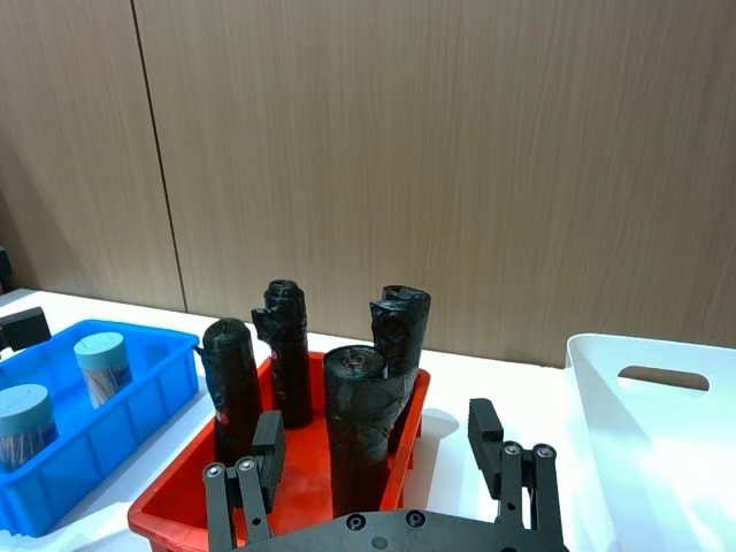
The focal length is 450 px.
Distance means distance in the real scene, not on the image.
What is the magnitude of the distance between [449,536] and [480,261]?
1.635 ft

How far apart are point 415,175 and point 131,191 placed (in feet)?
1.494

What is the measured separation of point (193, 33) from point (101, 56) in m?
0.159

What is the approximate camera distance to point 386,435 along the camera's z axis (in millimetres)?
328

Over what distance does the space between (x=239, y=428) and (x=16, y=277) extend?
2.510 ft

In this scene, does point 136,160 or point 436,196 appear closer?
point 436,196

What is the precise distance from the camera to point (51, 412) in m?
0.418

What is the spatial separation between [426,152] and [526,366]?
0.310 meters

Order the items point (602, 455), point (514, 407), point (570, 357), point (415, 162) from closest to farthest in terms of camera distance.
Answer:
point (570, 357), point (602, 455), point (514, 407), point (415, 162)

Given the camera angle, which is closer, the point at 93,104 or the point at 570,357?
the point at 570,357

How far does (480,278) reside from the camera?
1.928 feet

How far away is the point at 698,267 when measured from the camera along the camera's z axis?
1.645 feet

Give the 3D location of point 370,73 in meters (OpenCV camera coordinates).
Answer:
(0.006, -0.243, 0.539)

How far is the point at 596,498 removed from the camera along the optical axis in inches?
10.50

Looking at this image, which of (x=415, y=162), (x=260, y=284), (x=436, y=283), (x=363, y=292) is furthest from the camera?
(x=260, y=284)

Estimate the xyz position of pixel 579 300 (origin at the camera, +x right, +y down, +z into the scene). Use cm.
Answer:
(26.3, 3.0, 55.7)

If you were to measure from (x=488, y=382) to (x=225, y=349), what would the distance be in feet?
1.171

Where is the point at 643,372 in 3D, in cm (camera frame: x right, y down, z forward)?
(34.9, 12.0, 56.4)

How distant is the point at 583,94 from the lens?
477 mm

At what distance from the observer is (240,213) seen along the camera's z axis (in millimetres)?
665

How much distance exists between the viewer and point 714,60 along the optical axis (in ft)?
1.419

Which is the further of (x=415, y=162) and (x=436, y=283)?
(x=436, y=283)

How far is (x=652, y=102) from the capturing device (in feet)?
1.510
